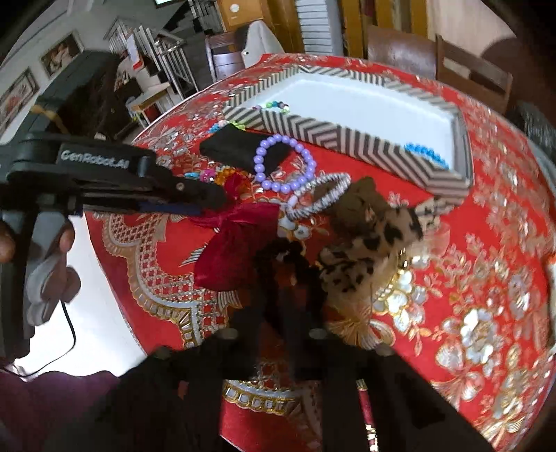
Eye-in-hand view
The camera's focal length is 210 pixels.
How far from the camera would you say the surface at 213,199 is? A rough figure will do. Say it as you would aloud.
Fourteen centimetres

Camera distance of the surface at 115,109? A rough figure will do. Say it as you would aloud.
Two hundred fourteen centimetres

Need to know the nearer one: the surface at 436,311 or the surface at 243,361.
The surface at 243,361

